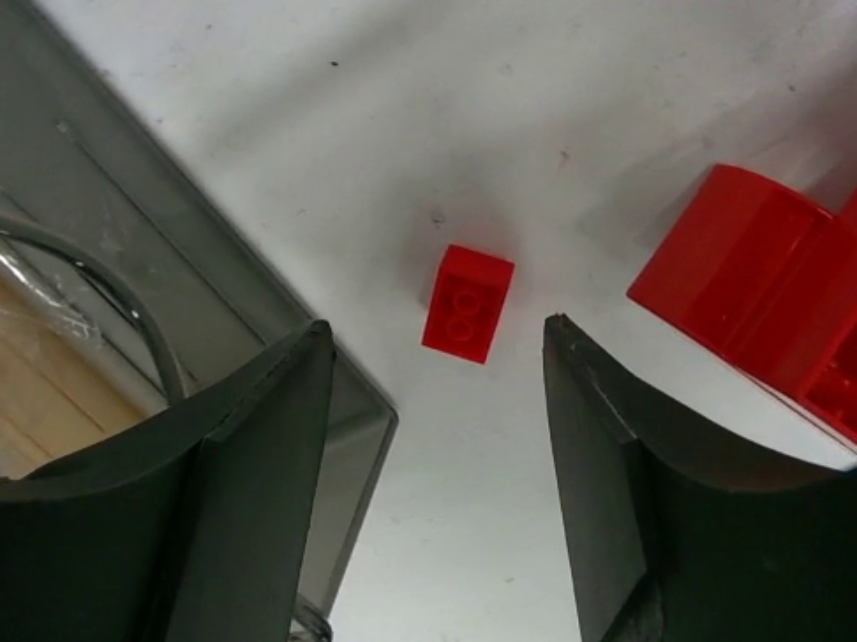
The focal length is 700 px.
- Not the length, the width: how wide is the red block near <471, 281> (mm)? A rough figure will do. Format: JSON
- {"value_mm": 16}
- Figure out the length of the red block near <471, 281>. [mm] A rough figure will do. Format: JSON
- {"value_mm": 25}
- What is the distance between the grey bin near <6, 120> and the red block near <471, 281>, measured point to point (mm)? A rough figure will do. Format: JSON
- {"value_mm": 122}
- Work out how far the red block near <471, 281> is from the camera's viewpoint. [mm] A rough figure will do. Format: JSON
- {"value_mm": 162}
